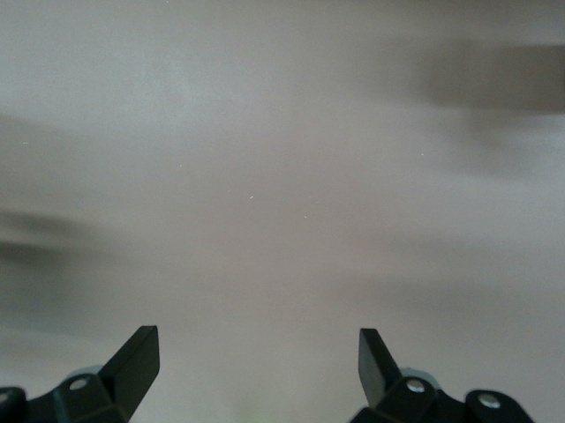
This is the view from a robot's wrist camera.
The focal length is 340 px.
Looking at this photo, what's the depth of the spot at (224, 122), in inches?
21.8 in

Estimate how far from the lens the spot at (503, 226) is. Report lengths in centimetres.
54.7 cm

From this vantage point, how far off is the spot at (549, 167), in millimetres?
525 mm

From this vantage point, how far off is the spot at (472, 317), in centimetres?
57.9 cm

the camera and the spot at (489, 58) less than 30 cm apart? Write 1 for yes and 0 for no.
0

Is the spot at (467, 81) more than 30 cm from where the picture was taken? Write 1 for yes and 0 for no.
1

